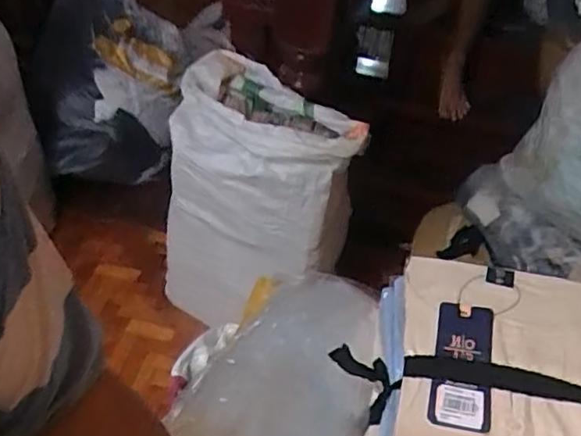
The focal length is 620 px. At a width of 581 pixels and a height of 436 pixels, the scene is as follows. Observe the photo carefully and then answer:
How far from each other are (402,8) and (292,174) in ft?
3.38

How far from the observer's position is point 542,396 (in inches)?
18.71

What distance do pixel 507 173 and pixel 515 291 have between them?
1034 millimetres

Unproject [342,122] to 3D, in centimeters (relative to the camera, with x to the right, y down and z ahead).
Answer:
(11.2, -20.6, 133.3)

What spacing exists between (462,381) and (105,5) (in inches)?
66.85

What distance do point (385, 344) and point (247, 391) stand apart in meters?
0.14

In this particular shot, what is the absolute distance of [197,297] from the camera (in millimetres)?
1675

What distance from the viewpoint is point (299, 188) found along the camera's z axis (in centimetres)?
124.8

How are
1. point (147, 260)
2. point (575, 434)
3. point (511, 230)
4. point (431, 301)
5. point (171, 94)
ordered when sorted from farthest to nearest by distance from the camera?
point (171, 94), point (147, 260), point (511, 230), point (431, 301), point (575, 434)

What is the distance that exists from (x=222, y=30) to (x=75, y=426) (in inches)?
97.39

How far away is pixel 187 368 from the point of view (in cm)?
104.2

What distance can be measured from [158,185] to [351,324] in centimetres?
155.0

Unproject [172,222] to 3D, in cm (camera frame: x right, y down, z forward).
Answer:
(-29.6, 1.1, 156.0)

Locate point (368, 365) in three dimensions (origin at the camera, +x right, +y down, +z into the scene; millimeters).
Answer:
(74, 139, 584)

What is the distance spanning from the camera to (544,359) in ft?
1.65

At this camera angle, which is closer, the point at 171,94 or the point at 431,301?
the point at 431,301

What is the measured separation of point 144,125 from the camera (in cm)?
187.6

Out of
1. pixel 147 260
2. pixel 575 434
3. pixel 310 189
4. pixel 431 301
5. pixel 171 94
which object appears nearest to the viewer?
pixel 575 434

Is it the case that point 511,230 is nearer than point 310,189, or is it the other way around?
point 310,189

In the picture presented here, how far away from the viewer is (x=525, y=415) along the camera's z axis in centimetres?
46.4

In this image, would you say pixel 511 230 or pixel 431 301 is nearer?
pixel 431 301

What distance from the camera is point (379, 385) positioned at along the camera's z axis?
584mm

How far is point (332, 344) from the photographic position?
24.19 inches
